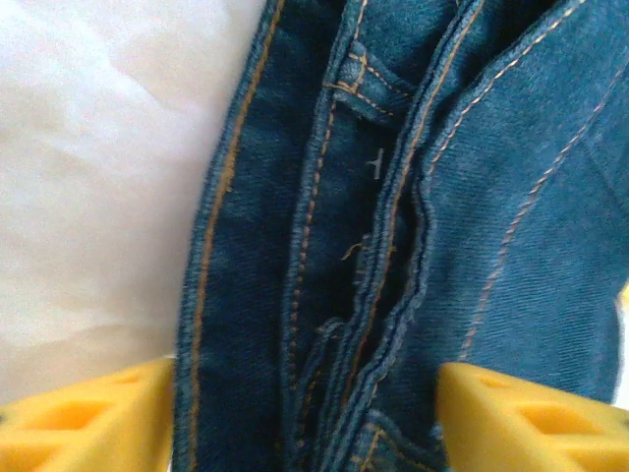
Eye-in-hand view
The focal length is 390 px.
Q: distance between the spot at <437, 235> and the spot at <118, 23>, in mm? Tell me briefly. Around 97 mm.
Is distance camera to the spot at <408, 91> smaller than 80 mm? (Y/N) N
How far does the camera sit from the spot at <118, 23>, in mm? Tell me briefly. About 81 mm from the camera.
The spot at <237, 226> — depth, in mm? Tell me briefly. 99 mm.
Measure how far the spot at <499, 245> and the spot at <408, 91> are from each other. I need it in mm. Tell me briefly. Close to 58 mm.
How much is the distance from the spot at <482, 157> to the spot at <380, 114>, in mm? Tell me briefly. Approximately 36 mm.
Tell me how far into the scene the spot at <437, 235> sits, measured from the camera. I need it in mm. Answer in a sentence. That's 115 mm.
